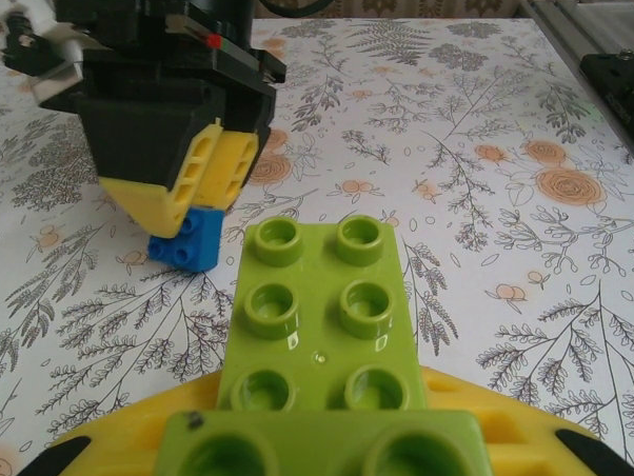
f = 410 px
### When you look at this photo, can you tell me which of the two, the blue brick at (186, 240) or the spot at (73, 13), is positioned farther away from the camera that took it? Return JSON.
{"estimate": "blue brick at (186, 240)"}

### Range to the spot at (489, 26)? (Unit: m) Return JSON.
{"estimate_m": 0.486}

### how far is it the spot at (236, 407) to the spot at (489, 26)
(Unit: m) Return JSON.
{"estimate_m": 0.551}

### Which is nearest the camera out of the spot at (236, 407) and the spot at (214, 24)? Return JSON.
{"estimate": "spot at (236, 407)"}

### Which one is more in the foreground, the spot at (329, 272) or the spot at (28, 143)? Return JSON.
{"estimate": "spot at (329, 272)"}

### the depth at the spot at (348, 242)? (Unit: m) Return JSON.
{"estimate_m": 0.079}

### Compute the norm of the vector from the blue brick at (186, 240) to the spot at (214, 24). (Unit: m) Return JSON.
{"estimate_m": 0.100}

